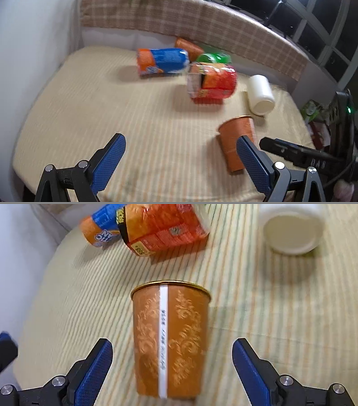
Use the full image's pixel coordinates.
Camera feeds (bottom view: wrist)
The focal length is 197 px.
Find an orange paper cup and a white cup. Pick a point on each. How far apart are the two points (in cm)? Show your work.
Orange paper cup: pixel (171, 339), depth ≈ 13.1 cm
White cup: pixel (290, 204), depth ≈ 13.2 cm
Gap across the image ≈ 14.4 cm
Depth gap = 13.2 - 13.1 = 0.1 cm
Distance = √(gap across the image² + depth gap²) = √(14.4² + 0.1²) = 14.4 cm
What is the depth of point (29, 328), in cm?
36.3
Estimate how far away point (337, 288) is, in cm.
13.8
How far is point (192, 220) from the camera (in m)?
0.196
